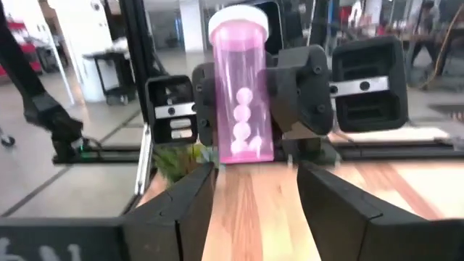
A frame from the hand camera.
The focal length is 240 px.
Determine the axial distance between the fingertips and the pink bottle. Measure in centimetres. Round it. 3
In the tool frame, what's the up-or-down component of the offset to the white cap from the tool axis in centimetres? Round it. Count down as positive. -7
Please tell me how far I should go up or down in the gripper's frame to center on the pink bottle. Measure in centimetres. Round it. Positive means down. -6
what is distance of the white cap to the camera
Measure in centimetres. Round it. 12
